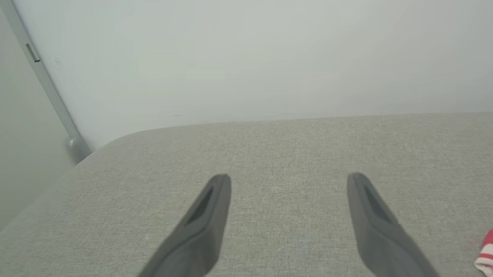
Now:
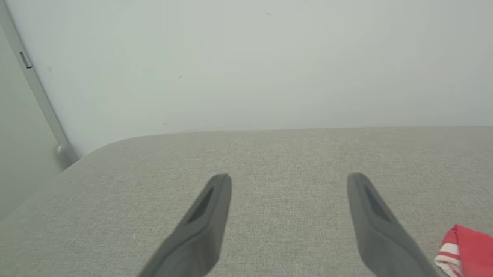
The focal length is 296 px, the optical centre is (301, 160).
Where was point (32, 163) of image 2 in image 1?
[45, 158]
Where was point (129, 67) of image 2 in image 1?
[137, 57]
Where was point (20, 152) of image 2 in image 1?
[32, 147]
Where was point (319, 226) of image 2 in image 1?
[343, 224]
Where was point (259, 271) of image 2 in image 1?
[281, 275]
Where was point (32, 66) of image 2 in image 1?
[40, 59]
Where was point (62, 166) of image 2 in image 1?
[74, 160]
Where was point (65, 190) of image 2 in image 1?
[76, 187]
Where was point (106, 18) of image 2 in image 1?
[112, 7]
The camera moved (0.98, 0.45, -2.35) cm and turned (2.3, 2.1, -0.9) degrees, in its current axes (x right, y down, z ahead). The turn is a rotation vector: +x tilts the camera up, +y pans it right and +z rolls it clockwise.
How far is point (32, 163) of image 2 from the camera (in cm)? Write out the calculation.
Same point in image 1: (45, 158)
Lens distortion: too large to triangulate
Depth by eye ≈ 67.1 cm
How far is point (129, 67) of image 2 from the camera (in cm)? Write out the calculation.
Same point in image 1: (137, 57)
Lens distortion: small
With the camera's turn undone = (137, 57) rotated by (-2.3, -2.1, 0.9) degrees = (126, 65)
Parallax in x = 126 − 129 = -3 px, too small to triangulate
Depth by eye ≈ 66.2 cm
